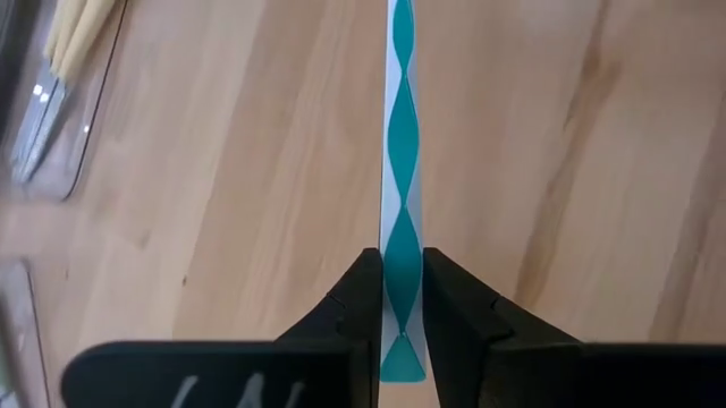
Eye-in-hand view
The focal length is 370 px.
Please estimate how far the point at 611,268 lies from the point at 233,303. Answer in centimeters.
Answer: ~19 cm
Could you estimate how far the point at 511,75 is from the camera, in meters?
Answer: ~0.16 m
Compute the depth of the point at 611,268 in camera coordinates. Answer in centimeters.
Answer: ~14 cm
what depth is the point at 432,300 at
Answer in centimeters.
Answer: ~9 cm
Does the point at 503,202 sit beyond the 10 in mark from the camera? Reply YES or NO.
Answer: NO
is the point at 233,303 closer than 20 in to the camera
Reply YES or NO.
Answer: YES
